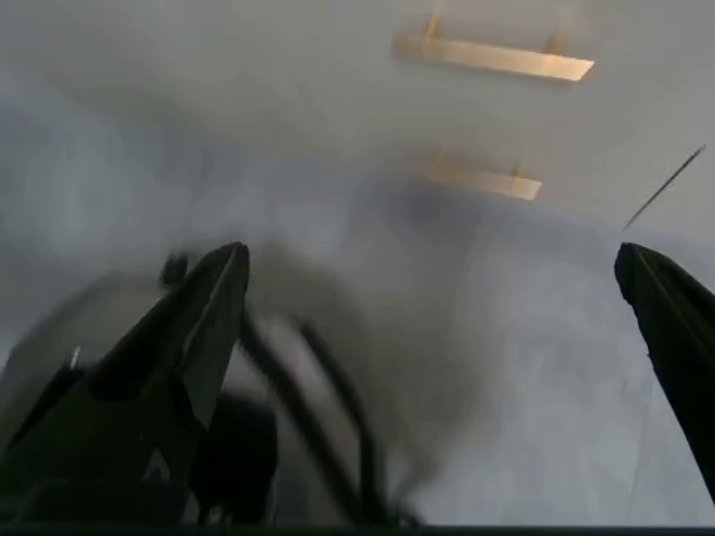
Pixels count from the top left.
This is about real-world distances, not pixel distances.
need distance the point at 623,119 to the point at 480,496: 52.1 centimetres
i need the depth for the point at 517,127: 49.5 centimetres
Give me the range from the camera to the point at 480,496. 66.9 centimetres
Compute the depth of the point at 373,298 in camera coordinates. 73.8 centimetres
